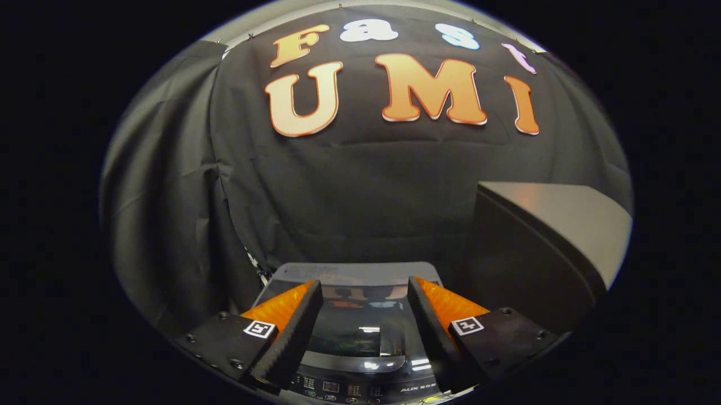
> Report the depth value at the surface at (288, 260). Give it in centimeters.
76.7
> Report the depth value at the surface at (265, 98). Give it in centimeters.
53.9
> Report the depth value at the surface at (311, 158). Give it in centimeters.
60.6
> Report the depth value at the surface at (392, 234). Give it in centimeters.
66.3
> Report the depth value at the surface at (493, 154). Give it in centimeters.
52.2
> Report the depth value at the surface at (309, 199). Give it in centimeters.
66.7
